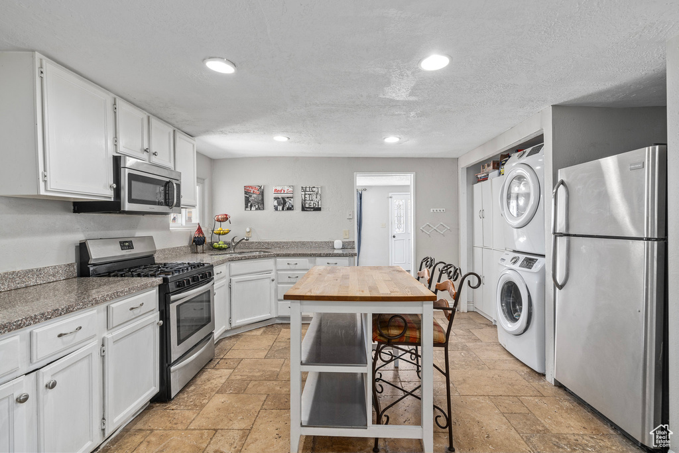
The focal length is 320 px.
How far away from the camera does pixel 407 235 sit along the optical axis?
7477mm

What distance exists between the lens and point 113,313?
69.6 inches

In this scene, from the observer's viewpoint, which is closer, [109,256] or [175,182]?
[109,256]

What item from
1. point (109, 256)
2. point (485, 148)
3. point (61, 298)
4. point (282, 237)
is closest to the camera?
point (61, 298)

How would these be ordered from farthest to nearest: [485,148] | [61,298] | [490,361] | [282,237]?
[282,237] > [485,148] > [490,361] > [61,298]

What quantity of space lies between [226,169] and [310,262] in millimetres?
1851

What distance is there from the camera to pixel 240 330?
3736 millimetres

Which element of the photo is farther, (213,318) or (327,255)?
(327,255)

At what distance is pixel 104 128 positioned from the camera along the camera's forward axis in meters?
2.16

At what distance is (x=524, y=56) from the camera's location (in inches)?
71.1

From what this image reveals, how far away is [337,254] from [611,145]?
278cm

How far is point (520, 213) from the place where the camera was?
2.96m

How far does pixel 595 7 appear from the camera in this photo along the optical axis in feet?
4.60

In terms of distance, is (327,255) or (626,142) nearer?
(626,142)

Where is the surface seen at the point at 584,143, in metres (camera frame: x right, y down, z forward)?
(1.95, -0.66, 2.57)

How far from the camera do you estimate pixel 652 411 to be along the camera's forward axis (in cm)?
169

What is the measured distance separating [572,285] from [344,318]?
1.69m

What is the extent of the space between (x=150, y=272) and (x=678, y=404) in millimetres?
3153

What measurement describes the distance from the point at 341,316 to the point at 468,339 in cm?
155

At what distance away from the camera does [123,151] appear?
232 centimetres

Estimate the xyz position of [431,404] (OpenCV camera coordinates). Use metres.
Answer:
(0.47, 0.91, 1.65)

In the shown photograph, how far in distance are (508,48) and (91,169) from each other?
257cm

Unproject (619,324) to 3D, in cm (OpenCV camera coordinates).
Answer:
(162, 57, 187)
